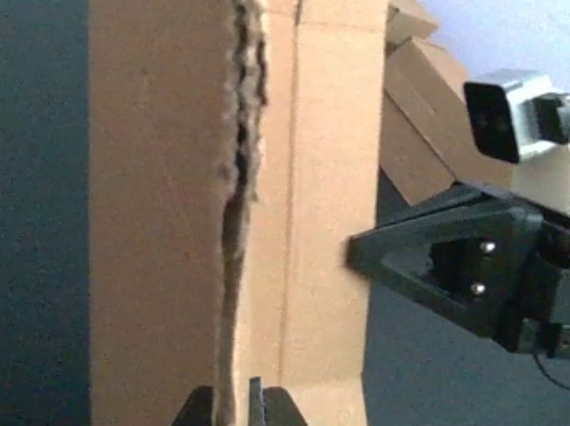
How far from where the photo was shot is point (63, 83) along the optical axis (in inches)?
16.03

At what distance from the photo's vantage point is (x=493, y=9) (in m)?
0.750

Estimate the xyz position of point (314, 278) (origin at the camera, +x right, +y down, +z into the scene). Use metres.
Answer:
(0.014, 0.031, 0.314)

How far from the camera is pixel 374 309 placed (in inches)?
18.92

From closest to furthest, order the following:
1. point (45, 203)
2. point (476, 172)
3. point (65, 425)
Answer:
point (65, 425)
point (45, 203)
point (476, 172)

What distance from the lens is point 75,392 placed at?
0.276 m

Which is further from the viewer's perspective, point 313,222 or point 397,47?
point 397,47

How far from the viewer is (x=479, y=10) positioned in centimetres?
75.8

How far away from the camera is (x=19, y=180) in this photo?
0.330 metres

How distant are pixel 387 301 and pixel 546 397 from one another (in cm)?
18.7

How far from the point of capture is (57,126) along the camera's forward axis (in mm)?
377

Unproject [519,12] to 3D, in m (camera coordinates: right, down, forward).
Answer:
(0.261, -0.225, 0.738)

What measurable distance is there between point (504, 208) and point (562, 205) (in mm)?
30

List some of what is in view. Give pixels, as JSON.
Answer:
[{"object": "sheet", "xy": [167, 126]}]

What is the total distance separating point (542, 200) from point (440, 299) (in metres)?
0.070

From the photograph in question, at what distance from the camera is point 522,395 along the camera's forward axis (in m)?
0.549

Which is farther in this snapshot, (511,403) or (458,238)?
(511,403)

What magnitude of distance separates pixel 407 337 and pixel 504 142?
20.4 cm
